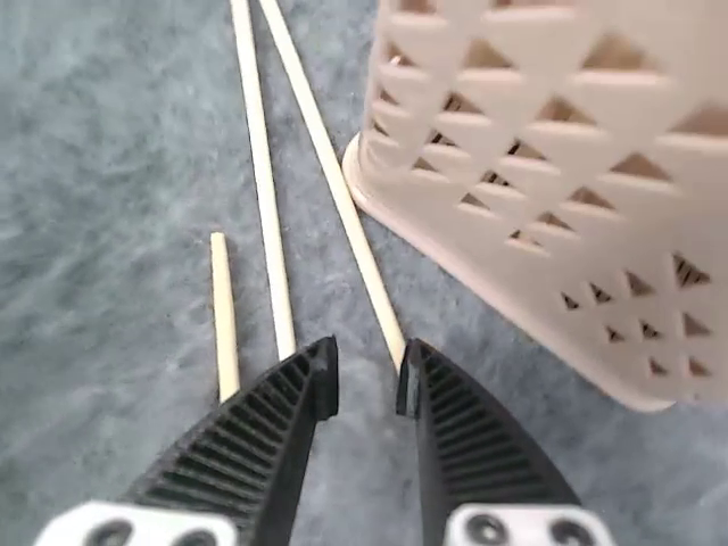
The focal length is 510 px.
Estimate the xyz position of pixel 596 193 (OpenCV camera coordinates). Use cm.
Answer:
(4.6, -1.6, 10.6)

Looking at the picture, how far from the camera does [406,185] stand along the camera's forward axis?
156mm

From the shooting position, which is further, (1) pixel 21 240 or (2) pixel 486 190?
(1) pixel 21 240

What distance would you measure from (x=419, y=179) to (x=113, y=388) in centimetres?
11.4

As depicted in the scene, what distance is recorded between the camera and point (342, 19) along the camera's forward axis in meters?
0.197

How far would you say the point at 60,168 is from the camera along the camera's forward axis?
17.1cm

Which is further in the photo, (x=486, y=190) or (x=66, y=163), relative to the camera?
(x=66, y=163)

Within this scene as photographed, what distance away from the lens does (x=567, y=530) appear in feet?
0.249

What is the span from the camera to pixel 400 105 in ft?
0.412

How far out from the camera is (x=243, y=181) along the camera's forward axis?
0.584ft

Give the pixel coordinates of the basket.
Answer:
[546, 148]

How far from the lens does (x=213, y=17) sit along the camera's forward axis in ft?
0.623

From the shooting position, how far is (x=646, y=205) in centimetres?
9.9

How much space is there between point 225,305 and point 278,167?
0.052m

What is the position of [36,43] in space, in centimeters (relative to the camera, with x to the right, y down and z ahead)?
(-11.9, -8.1, 17.9)

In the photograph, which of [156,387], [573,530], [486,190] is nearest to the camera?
[573,530]

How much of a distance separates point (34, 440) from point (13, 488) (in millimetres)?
15

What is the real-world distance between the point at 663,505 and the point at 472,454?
4.80 inches
